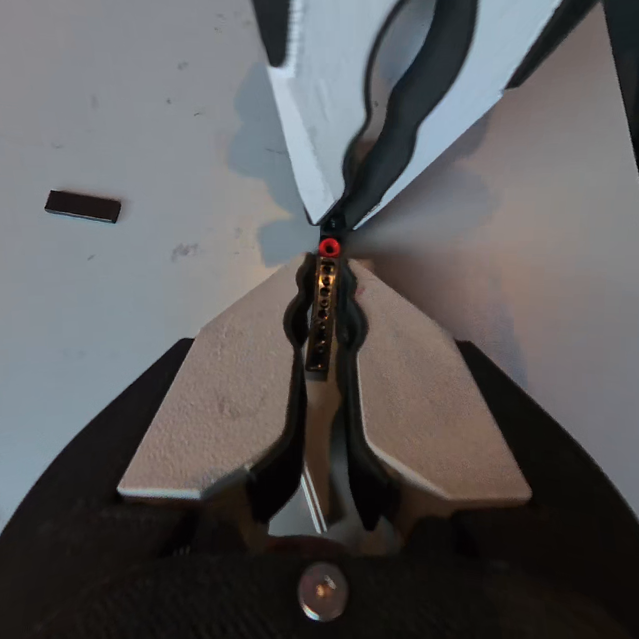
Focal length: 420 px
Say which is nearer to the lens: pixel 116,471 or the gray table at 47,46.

pixel 116,471

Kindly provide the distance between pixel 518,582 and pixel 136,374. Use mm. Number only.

126

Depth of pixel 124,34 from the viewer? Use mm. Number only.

165

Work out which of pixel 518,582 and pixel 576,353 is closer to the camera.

pixel 518,582

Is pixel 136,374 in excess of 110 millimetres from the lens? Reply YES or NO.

YES

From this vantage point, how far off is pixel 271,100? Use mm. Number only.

165

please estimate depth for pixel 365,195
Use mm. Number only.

132

